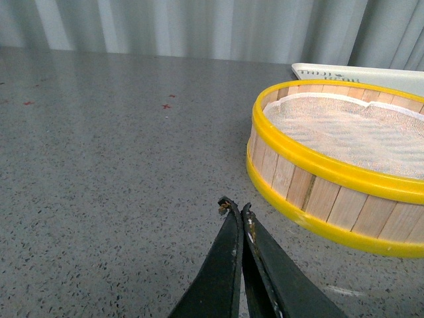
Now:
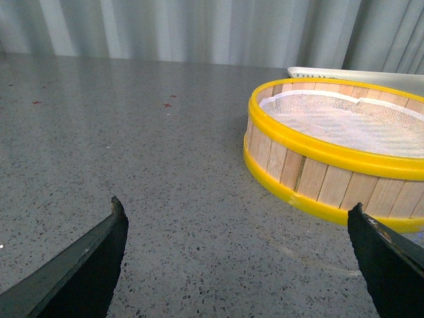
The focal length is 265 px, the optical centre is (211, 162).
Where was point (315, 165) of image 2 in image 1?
[326, 185]
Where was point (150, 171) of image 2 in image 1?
[146, 183]
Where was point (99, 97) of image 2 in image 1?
[94, 96]
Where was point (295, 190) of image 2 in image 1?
[303, 209]
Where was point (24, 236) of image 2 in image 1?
[7, 263]
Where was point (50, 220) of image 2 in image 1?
[37, 243]
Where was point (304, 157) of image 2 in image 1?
[314, 176]
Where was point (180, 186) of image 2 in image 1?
[179, 201]
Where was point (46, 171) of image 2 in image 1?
[35, 184]
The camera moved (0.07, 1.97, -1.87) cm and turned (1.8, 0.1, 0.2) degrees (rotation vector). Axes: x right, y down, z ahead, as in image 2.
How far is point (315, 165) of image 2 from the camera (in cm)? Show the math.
In image 1: (326, 185)
Lens distortion: small
With the camera's turn undone = (326, 185) rotated by (-1.8, -0.1, -0.2) degrees = (326, 193)
Parallax in y = 193 - 165 = 28 px
Pixels from centre = 193 - 162 = 31 px
Depth = (focal length × move down - pixels from centre × move ahead) / parallax = (265 × 1.97 - 31 × (-1.87)) / 28 = (522.05 - (-57.97)) / 28 = 580.02 / 28 = 20.7 cm
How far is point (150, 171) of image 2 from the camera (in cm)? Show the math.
In image 1: (146, 183)
Lens distortion: small
With the camera's turn undone = (146, 183) rotated by (-1.8, -0.1, -0.2) degrees = (145, 192)
Parallax in y = 192 - 171 = 21 px
Pixels from centre = 192 - 162 = 30 px
Depth = (focal length × move down - pixels from centre × move ahead) / parallax = (265 × 1.97 - 30 × (-1.87)) / 21 = (522.05 - (-56.1)) / 21 = 578.15 / 21 = 27.5 cm
